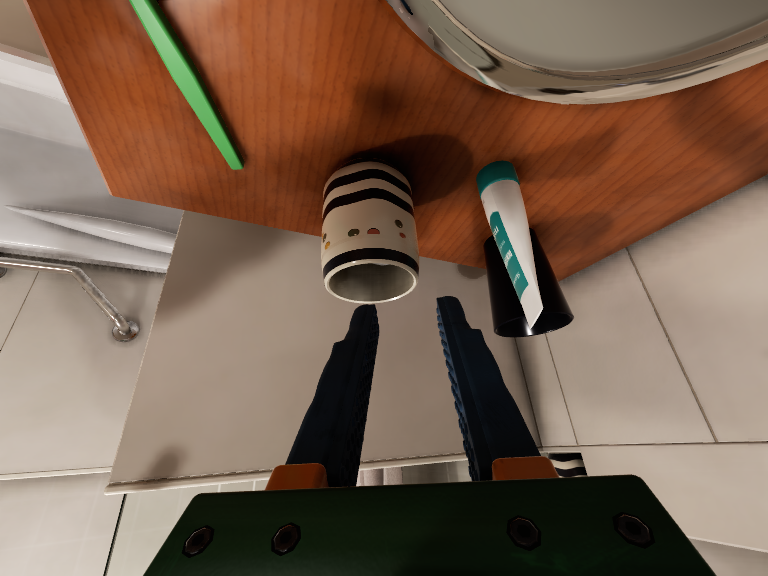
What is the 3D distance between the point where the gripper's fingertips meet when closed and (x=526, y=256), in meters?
0.11

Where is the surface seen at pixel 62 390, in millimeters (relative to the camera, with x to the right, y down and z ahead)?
(-883, 282, 870)

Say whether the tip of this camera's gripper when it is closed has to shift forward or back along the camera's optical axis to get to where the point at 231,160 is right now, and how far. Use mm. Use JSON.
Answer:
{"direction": "forward", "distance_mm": 71}

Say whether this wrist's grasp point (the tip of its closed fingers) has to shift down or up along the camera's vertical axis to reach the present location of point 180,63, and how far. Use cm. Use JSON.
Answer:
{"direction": "up", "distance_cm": 14.0}

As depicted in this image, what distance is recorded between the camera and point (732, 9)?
193 millimetres

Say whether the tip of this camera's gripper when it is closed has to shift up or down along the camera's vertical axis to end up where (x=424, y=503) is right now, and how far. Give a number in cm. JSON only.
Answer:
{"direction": "down", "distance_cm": 2.2}

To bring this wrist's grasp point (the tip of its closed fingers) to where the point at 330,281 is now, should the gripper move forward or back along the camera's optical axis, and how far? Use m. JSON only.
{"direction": "forward", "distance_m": 0.082}

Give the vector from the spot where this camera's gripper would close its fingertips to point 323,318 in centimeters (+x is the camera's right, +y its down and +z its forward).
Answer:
(-9.3, 2.7, 25.6)

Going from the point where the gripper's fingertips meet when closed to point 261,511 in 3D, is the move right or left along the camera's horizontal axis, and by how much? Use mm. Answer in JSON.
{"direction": "left", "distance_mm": 34}

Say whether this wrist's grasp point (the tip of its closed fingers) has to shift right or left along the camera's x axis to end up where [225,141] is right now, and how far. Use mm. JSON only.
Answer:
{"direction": "left", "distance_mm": 124}

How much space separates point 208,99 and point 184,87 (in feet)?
0.04

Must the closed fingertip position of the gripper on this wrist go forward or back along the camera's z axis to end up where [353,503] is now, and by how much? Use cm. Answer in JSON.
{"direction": "back", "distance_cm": 11.2}

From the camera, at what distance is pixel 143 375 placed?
12.52 inches

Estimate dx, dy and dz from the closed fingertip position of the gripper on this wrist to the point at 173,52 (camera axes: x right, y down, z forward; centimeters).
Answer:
(-12.7, -14.2, 0.5)

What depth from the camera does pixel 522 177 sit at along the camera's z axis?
283mm

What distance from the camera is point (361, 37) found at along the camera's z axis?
0.18 m

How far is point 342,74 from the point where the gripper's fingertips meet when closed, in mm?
154

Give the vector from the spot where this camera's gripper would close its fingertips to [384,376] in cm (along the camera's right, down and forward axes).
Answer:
(-1.2, 10.4, 25.6)

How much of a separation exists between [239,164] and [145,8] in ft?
0.32
